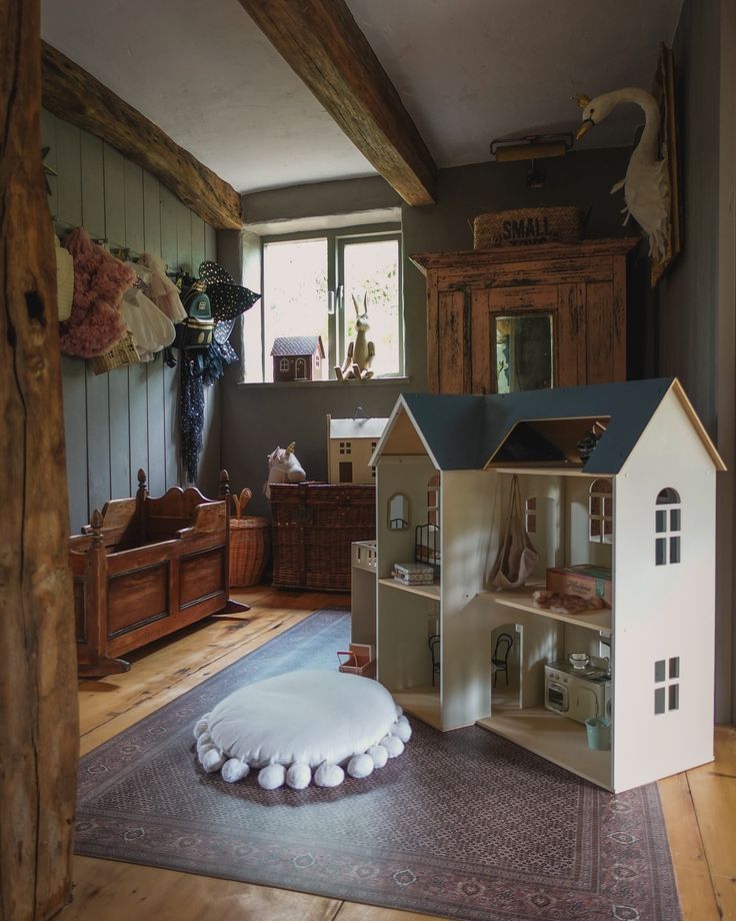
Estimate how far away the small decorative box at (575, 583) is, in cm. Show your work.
Edges: (546, 572), (612, 588)
Actual size ≈ 22.8 cm
Apparent size = sqrt((612 - 546)^2 + (588 - 572)^2) = 68 px
Focal length ≈ 720 px
Distance from the camera = focal length * actual size / apparent size = 720 * 22.8 / 68 = 241.4 cm
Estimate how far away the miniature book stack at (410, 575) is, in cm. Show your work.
Edges: (391, 574), (434, 574)
Actual size ≈ 16.5 cm
Apparent size = 434 - 391 = 43 px
Distance from the camera = focal length * actual size / apparent size = 720 * 16.5 / 43 = 276.3 cm
